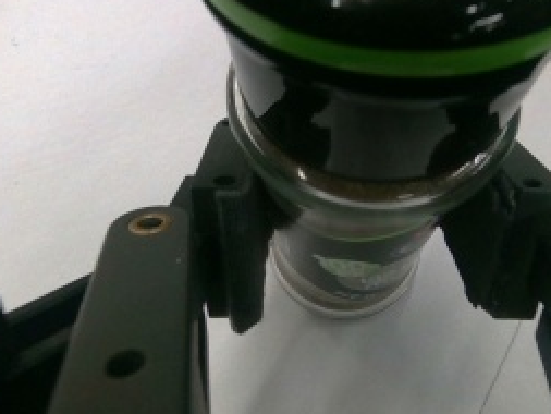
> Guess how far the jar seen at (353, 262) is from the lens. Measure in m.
0.081 m
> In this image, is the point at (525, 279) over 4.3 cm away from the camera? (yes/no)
yes
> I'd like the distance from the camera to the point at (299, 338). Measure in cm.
12.9 cm
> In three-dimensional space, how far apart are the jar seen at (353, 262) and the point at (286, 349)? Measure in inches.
2.2 in
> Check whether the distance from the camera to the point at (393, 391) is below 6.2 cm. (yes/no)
no
